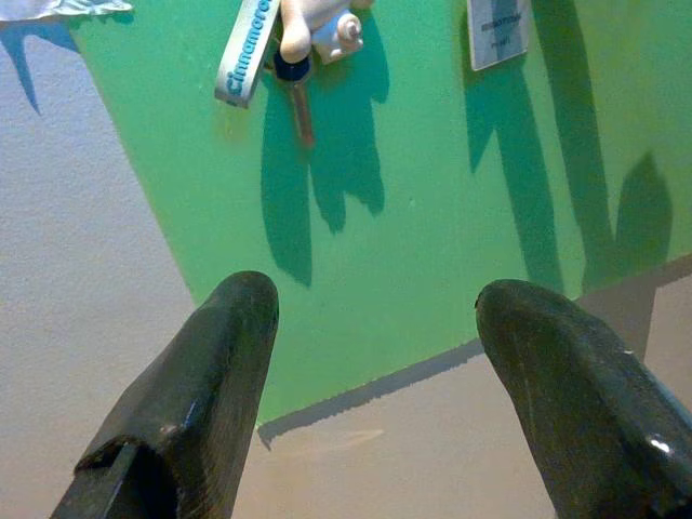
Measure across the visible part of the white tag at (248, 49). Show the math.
Real size ≈ 1.5 cm
Edges: (227, 43), (265, 55)
Apparent size = √((265 − 227)² + (55 − 43)²) = 40 px
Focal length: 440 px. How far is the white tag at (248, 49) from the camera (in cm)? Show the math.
Depth = focal length × real size ÷ apparent size = 440 × 1.5 ÷ 40 = 16.5 cm
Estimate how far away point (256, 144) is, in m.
0.211
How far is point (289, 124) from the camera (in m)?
0.211
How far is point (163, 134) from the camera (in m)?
0.198
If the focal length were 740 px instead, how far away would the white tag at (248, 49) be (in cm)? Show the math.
Depth = focal length × real size ÷ apparent size = 740 × 1.5 ÷ 40 = 27.8 cm
